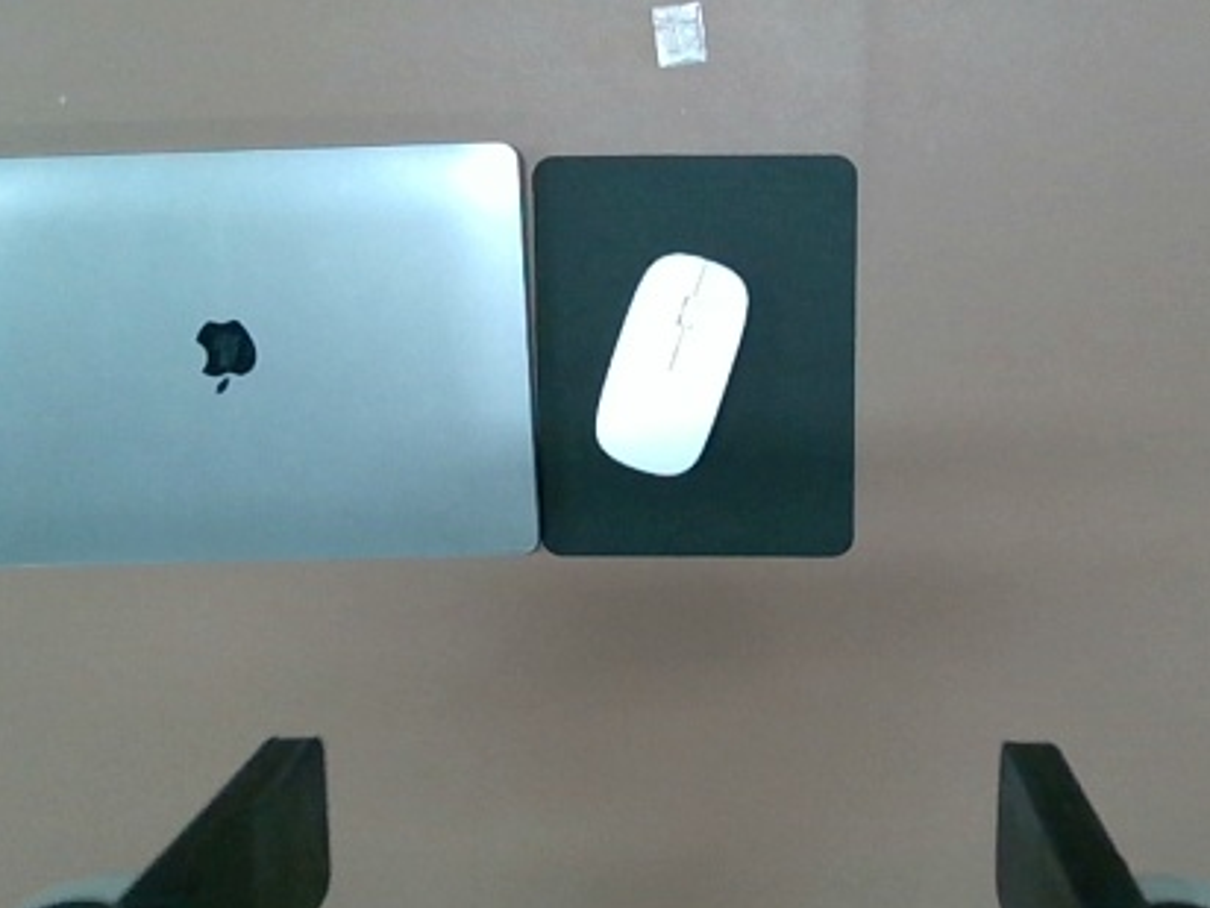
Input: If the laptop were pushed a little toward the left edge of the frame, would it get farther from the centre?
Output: Yes.
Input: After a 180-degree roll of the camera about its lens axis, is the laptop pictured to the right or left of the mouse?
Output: Right.
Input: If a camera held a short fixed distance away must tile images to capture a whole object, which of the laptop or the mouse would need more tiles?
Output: The laptop.
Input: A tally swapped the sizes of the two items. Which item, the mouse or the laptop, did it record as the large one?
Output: The mouse.
